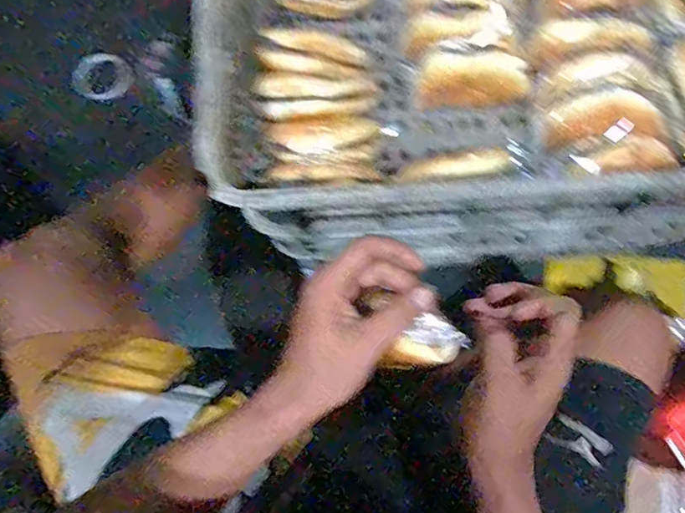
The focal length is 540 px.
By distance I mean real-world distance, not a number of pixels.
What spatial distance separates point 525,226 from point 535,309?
1.012 feet

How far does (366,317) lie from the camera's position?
0.360 meters

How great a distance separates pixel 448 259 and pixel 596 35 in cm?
33.9

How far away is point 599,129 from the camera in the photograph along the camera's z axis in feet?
1.864

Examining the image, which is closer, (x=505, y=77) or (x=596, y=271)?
(x=505, y=77)

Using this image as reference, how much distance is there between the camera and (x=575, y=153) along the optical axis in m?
0.584

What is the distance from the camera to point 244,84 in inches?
23.20

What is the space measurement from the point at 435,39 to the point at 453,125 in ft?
0.326

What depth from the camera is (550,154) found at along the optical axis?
1.984ft

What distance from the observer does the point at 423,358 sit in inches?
14.55

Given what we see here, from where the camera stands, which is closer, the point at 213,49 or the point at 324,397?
the point at 324,397

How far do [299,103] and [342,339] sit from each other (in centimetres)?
34.3

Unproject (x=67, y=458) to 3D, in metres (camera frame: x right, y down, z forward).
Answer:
(-0.242, 0.182, 0.521)

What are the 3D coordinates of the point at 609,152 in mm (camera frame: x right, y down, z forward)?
(298, -117, 562)

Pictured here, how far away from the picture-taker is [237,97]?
1.932 feet

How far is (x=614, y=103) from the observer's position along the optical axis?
1.825 ft

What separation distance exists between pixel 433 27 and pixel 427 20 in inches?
0.45

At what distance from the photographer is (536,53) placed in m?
0.597

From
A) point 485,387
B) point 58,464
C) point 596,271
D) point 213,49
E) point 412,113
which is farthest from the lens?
point 596,271

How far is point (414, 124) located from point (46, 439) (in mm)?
495

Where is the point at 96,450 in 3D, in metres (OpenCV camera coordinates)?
(-0.217, 0.176, 0.521)

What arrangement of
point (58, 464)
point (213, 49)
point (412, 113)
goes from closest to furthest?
1. point (58, 464)
2. point (213, 49)
3. point (412, 113)

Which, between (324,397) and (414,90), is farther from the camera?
(414,90)
